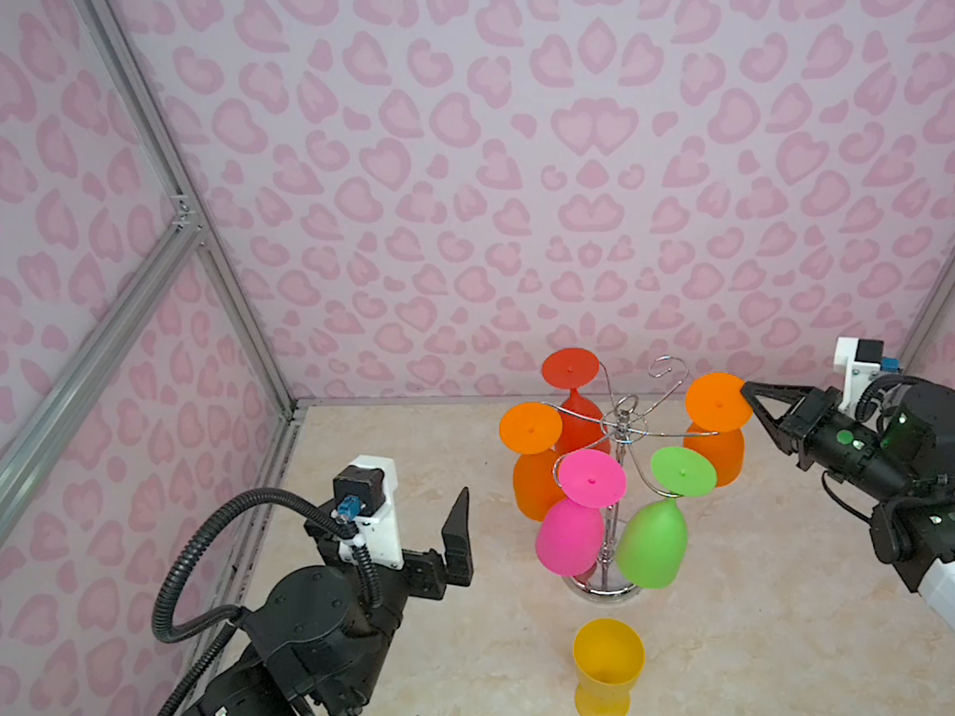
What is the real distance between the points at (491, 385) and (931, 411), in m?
0.835
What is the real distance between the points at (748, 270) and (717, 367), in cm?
20.9
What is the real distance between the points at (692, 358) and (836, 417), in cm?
57.0
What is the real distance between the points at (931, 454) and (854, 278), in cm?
63.0
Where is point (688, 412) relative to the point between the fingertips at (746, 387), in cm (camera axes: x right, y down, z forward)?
-6.6, 2.8, -0.7
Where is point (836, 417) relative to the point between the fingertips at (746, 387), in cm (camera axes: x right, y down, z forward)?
7.1, 3.7, -7.0
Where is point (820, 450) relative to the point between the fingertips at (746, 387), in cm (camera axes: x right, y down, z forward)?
5.5, 7.1, -7.0
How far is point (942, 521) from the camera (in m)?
0.555
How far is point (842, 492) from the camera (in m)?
0.640
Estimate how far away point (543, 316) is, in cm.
112.3
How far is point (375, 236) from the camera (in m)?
1.003
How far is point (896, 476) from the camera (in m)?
0.601
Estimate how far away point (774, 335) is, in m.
1.161
